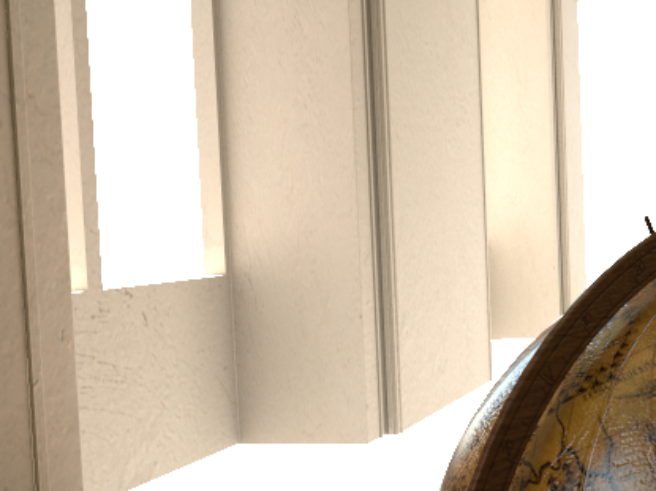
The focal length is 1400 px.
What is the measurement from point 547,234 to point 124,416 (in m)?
9.61

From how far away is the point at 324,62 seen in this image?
914 cm

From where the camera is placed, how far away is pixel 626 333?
1.45 m

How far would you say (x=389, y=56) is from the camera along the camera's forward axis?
962cm

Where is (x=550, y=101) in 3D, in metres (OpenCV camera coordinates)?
(2.63, -1.69, 16.65)

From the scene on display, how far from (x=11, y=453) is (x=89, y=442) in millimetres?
2626

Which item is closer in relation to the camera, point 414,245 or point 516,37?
point 414,245

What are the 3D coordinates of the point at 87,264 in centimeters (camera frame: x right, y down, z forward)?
(-128, 10, 749)

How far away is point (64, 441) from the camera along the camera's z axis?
17.5 feet

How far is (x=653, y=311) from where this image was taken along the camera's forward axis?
146 cm

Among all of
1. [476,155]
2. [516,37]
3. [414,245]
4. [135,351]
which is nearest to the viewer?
[135,351]

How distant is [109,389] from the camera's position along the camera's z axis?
7.66 meters

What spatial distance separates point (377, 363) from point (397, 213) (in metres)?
1.06

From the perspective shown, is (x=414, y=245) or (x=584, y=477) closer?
(x=584, y=477)

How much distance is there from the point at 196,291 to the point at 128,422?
1247 millimetres

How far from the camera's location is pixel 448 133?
11183mm

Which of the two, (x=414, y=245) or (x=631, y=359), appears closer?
(x=631, y=359)

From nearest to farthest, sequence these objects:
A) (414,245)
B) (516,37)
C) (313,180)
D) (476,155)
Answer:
(313,180) → (414,245) → (476,155) → (516,37)

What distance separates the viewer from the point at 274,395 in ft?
30.5

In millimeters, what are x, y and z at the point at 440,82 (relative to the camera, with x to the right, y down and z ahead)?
(874, -1260, 10987)

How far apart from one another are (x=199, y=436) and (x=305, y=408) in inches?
31.9

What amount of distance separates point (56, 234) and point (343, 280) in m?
3.95

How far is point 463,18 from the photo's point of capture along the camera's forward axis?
11.9 metres
